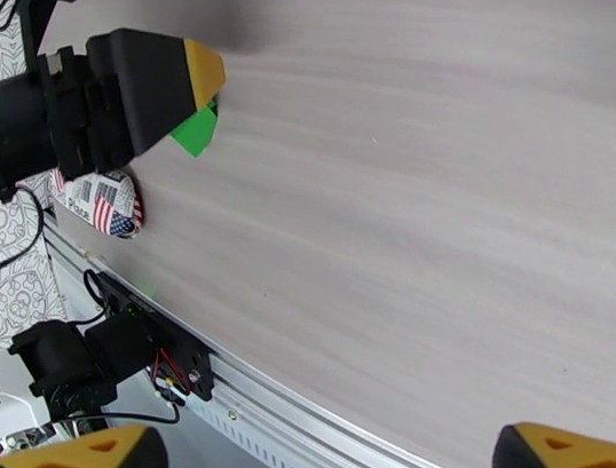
Which lies at a shorter distance from the camera: the spot at x=340, y=458 or the spot at x=167, y=447?
Answer: The spot at x=340, y=458
is the spot at x=291, y=245 further away than 47 cm from cam
Return a boolean.
Answer: False
Which one is less deep in the scene, the spot at x=352, y=383 or the spot at x=242, y=354?
Answer: The spot at x=352, y=383
Compute the depth of the spot at x=32, y=336 in camera coordinates.
Answer: 37.4 cm
Camera-to-spot at x=230, y=291 range?
Answer: 34.8 cm
